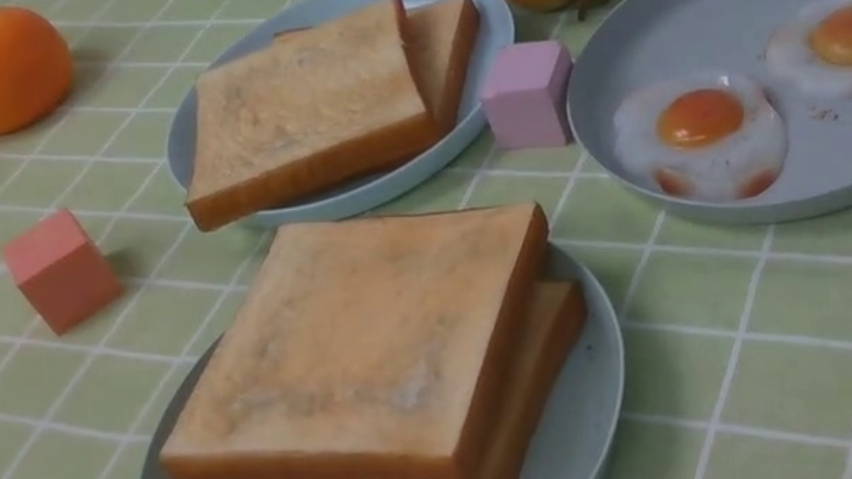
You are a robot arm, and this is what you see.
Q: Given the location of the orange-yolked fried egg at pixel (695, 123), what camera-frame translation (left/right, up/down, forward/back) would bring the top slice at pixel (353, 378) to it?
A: right 13.1 centimeters, then up 8.5 centimeters, then forward 10.2 centimeters
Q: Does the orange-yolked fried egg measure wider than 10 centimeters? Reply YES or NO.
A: NO
